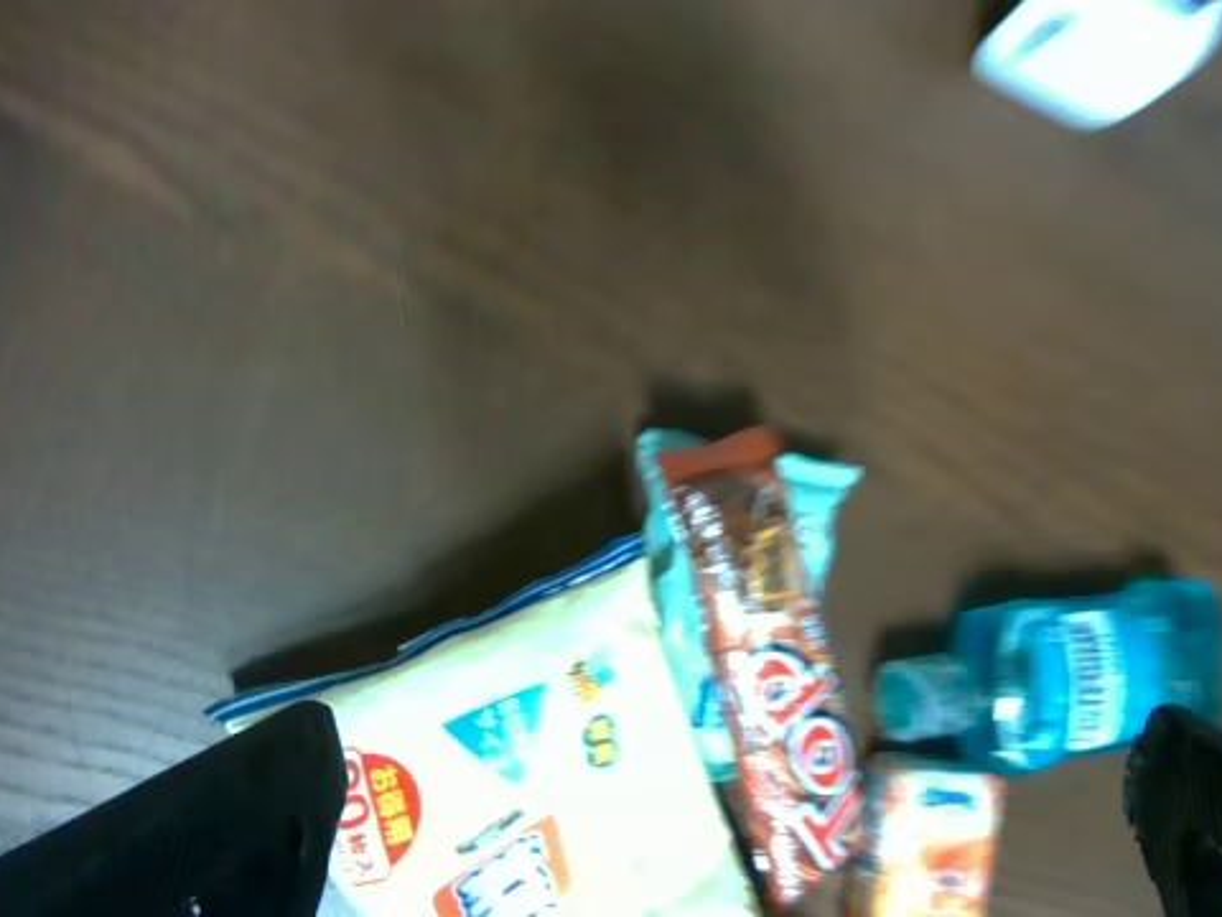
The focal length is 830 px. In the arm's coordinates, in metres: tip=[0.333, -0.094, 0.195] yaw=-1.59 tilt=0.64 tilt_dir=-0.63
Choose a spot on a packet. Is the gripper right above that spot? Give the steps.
Packet: pixel (726, 485)
Where the gripper would land: (502, 594)
Offset right in the picture ≈ 0.072 m
Offset up in the picture ≈ 0.035 m
Picture right, in the arm's axes = (cos(yaw), sin(yaw)) = (cos(-1.59), sin(-1.59)) = (-0.019, -1.000)
Picture up, in the arm's axes = (-sin(yaw), cos(yaw)) = (1.000, -0.019)
Move = offset right × picture right + offset up × picture up = 0.072 × (-0.019, -1.000) + 0.035 × (1.000, -0.019) = (0.034, -0.073) m
Goal = tip + move = (0.333, -0.094) + (0.034, -0.073) = (0.367, -0.167) m
Length of the move = √(0.034² + (-0.073)²) = 0.081 m
Lined up (within 0.02 m)? 0.081 ≥ 0.02, so no
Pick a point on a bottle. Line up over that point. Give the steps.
Bottle: pixel (1047, 683)
Where the gripper would land: (502, 594)
Offset right in the picture ≈ 0.216 m
Offset up in the picture ≈ -0.043 m
Picture right, in the arm's axes = (cos(yaw), sin(yaw)) = (cos(-1.59), sin(-1.59)) = (-0.019, -1.000)
Picture up, in the arm's axes = (-sin(yaw), cos(yaw)) = (1.000, -0.019)
Move = offset right × picture right + offset up × picture up = 0.216 × (-0.019, -1.000) + (-0.043) × (1.000, -0.019) = (-0.047, -0.215) m
Goal = tip + move = (0.333, -0.094) + (-0.047, -0.215) = (0.286, -0.309) m
Length of the move = √((-0.047)² + (-0.215)²) = 0.220 m
Lined up before the move (within 0.02 m)? 0.220 ≥ 0.02, so no
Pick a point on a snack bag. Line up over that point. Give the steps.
Snack bag: pixel (935, 803)
Where the gripper would land: (502, 594)
Offset right in the picture ≈ 0.168 m
Offset up in the picture ≈ -0.087 m
Picture right, in the arm's axes = (cos(yaw), sin(yaw)) = (cos(-1.59), sin(-1.59)) = (-0.019, -1.000)
Picture up, in the arm's axes = (-sin(yaw), cos(yaw)) = (1.000, -0.019)
Move = offset right × picture right + offset up × picture up = 0.168 × (-0.019, -1.000) + (-0.087) × (1.000, -0.019) = (-0.090, -0.166) m
Goal = tip + move = (0.333, -0.094) + (-0.090, -0.166) = (0.243, -0.260) m
Length of the move = √((-0.090)² + (-0.166)²) = 0.189 m
Lined up before the move (within 0.02 m)? 0.189 ≥ 0.02, so no
